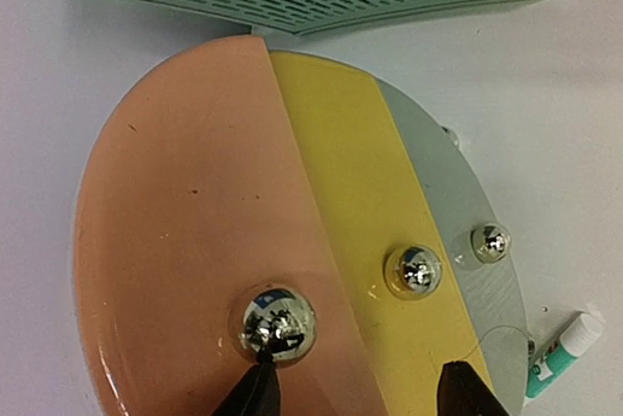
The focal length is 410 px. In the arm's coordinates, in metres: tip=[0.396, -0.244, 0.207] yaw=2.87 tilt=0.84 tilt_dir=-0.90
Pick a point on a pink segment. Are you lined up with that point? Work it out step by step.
Pink segment: at (176, 253)
Going straight down, the gripper lands at: (563, 258)
Gap right in the image ~ -0.041 m
Gap up in the image ~ 0.031 m
Image right, in the arm's axes = (cos(yaw), sin(yaw)) = (cos(2.87), sin(2.87)) = (-0.963, 0.268)
Image up, in the arm's axes = (-sin(yaw), cos(yaw)) = (-0.268, -0.963)
Move = gap right * image right + gap up * image up = -0.041 * (-0.963, 0.268) + 0.031 * (-0.268, -0.963) = (0.031, -0.041) m
Target = tip + move = (0.396, -0.244) + (0.031, -0.041) = (0.427, -0.285) m
Length of the move = sqrt(0.031**2 + (-0.041)**2) = 0.051 m
Lined up (within 0.02 m)? 0.051 >= 0.02, so no
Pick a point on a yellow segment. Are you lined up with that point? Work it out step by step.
Yellow segment: at (345, 205)
Going straight down, the gripper lands at: (563, 258)
Gap right in the image ~ -0.043 m
Gap up in the image ~ 0.041 m
Image right, in the arm's axes = (cos(yaw), sin(yaw)) = (cos(2.87), sin(2.87)) = (-0.963, 0.268)
Image up, in the arm's axes = (-sin(yaw), cos(yaw)) = (-0.268, -0.963)
Move = gap right * image right + gap up * image up = -0.043 * (-0.963, 0.268) + 0.041 * (-0.268, -0.963) = (0.030, -0.051) m
Target = tip + move = (0.396, -0.244) + (0.030, -0.051) = (0.426, -0.295) m
Length of the move = sqrt(0.030**2 + (-0.051)**2) = 0.059 m
Lined up (within 0.02 m)? 0.059 >= 0.02, so no
